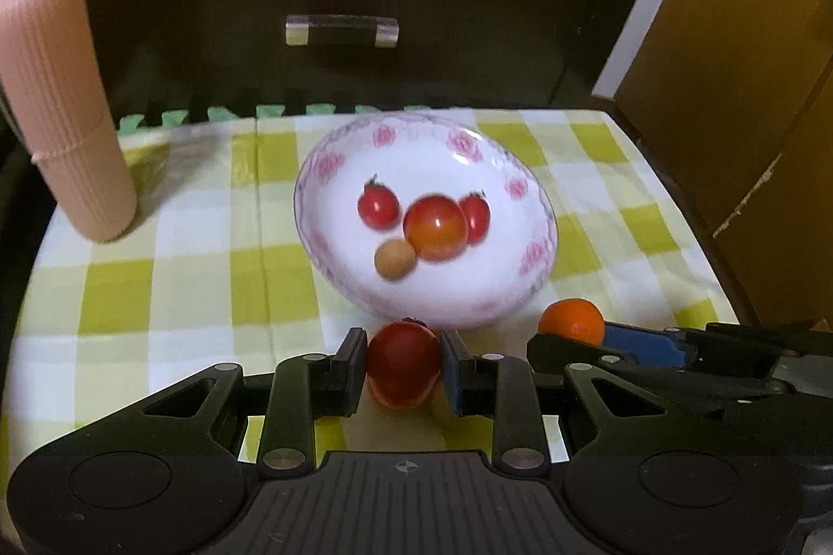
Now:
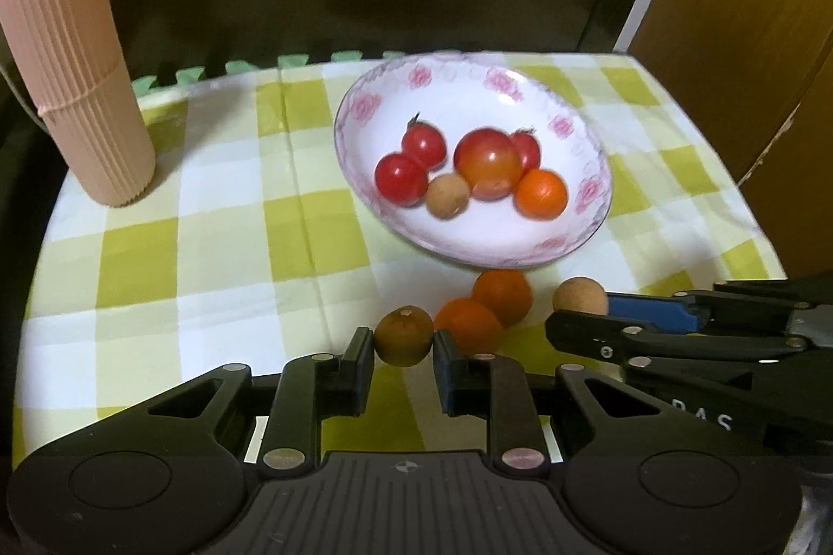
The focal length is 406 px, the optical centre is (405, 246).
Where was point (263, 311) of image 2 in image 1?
[223, 351]
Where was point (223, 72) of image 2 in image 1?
[205, 118]
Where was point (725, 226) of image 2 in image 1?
[681, 285]
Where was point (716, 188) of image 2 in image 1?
[677, 247]
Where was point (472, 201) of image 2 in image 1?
[419, 265]
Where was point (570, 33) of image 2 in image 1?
[543, 87]
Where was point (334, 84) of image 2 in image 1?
[305, 138]
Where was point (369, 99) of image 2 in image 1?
[332, 158]
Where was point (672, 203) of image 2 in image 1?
[626, 263]
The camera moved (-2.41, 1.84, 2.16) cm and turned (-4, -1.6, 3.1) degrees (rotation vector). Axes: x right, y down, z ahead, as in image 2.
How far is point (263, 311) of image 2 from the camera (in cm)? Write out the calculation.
Same point in image 1: (223, 351)
Lens distortion: too large to triangulate
Depth by eye ~ 19.9 cm
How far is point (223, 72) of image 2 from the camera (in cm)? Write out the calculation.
Same point in image 1: (205, 118)
Lens distortion: too large to triangulate
Depth by eye ~ 29.8 cm
